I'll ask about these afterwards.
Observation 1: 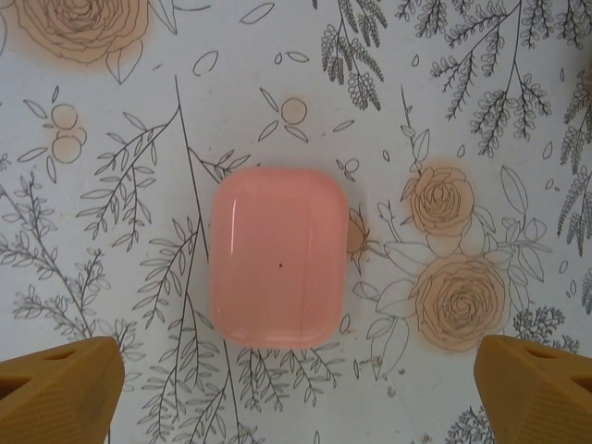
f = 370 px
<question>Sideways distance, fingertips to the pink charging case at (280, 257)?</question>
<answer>0.6 cm left.</answer>
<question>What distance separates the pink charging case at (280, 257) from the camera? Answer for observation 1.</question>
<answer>~11.2 cm.</answer>
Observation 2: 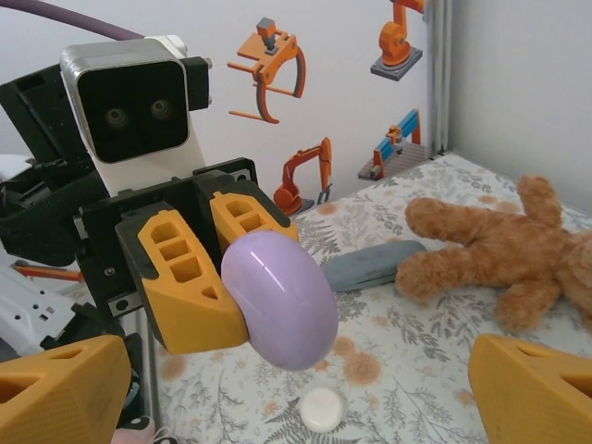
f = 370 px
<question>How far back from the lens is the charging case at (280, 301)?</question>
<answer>~10.7 cm.</answer>
